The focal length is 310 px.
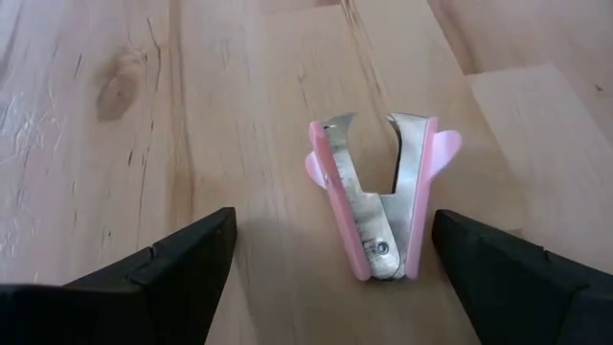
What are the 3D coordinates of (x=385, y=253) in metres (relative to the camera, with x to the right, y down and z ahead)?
(0.023, 0.024, 0.093)

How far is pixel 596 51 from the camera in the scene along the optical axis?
13.7 centimetres

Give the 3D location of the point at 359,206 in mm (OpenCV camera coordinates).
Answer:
(16, 10, 95)

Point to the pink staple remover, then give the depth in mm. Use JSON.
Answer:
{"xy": [380, 199], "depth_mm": 96}

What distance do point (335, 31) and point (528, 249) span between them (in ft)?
0.379

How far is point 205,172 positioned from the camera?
0.114 metres

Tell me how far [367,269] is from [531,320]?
0.134ft

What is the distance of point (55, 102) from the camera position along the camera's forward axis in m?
0.127

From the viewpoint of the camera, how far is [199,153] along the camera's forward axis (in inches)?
4.62

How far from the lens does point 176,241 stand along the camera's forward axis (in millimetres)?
78

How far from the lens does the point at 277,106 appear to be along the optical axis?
0.412ft

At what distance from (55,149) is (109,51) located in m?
0.050

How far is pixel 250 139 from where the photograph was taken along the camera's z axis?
0.120 meters

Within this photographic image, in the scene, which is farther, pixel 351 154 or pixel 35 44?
pixel 35 44

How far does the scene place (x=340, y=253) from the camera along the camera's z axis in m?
0.103

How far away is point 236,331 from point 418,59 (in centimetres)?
12.7

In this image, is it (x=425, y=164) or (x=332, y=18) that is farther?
(x=332, y=18)

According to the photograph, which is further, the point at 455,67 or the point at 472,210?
the point at 455,67
